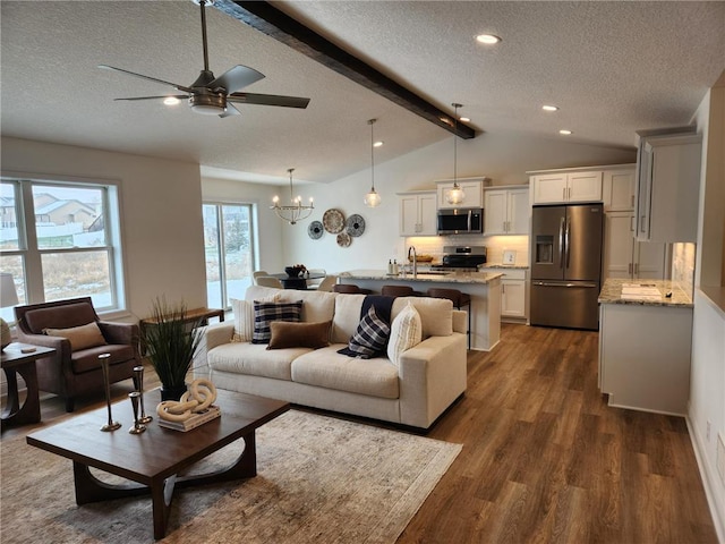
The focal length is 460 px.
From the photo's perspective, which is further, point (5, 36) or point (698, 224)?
point (698, 224)

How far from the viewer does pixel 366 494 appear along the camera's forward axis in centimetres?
259

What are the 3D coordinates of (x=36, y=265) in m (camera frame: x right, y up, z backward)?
(-3.31, 0.06, -4.66)

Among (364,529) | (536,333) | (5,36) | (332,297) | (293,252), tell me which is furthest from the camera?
(293,252)

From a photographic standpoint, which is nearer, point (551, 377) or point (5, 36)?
point (5, 36)

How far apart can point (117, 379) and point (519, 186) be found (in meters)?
5.99

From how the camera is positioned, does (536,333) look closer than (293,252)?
Yes

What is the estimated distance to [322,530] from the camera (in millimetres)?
2287

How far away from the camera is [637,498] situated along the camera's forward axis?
2516mm

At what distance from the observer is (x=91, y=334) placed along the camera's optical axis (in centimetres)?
435

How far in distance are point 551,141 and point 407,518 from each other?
20.8 feet

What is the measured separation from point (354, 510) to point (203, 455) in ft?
2.78

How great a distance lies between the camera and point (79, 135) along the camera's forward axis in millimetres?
4617

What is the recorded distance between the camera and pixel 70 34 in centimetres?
301

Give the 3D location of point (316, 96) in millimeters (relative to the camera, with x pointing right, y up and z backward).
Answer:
(-497, 1896, -4961)

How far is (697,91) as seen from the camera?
3.24 meters

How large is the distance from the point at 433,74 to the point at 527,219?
146 inches

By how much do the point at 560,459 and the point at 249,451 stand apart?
1.96 m

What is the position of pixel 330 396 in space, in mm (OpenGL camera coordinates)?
(-254, -976, -3602)

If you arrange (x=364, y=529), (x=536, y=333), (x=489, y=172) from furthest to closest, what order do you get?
(x=489, y=172), (x=536, y=333), (x=364, y=529)

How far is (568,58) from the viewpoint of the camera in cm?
295

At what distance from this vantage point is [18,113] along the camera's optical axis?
3.92m

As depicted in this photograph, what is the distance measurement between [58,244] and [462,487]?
471 cm
